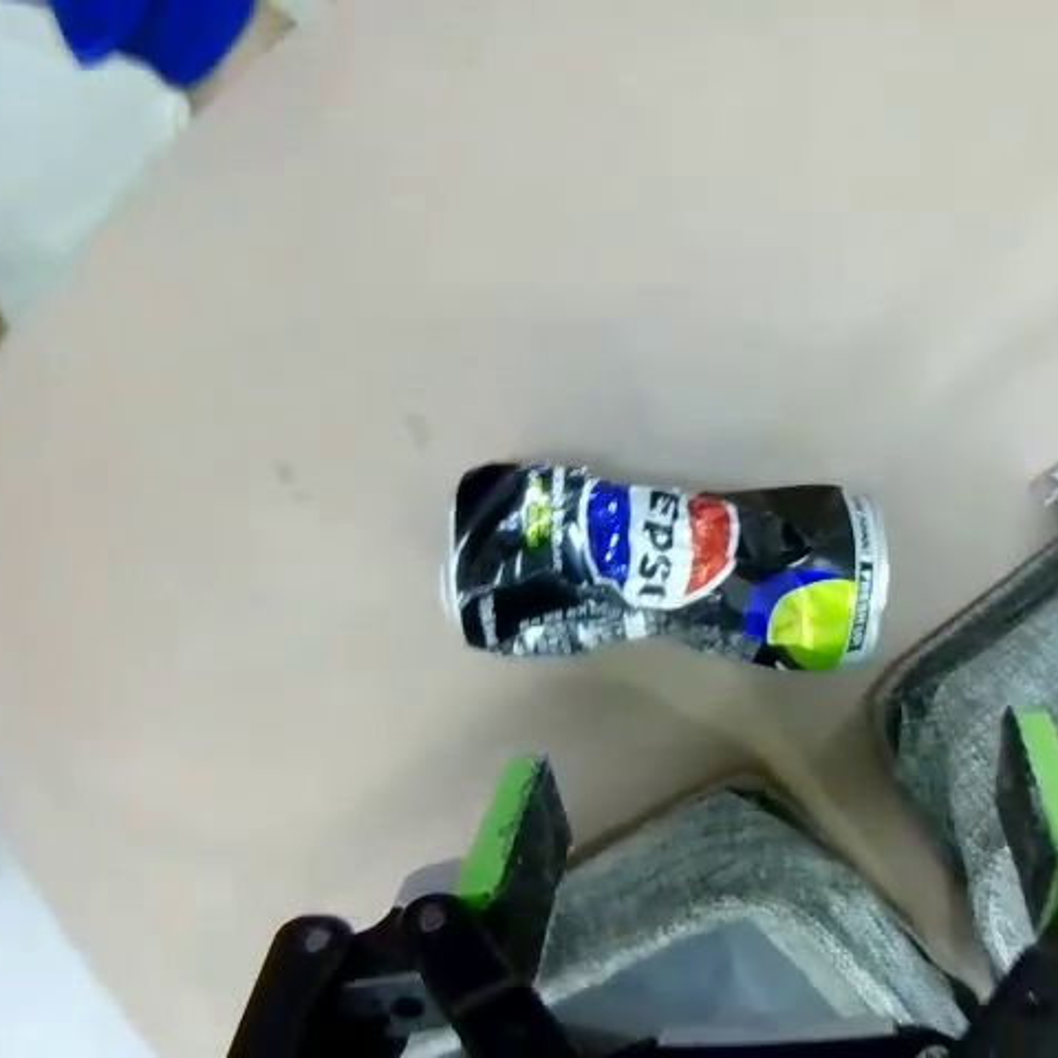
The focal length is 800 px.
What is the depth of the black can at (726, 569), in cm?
22.8
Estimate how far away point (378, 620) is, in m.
0.294
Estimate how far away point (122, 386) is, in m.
0.301
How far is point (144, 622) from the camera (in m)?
0.310
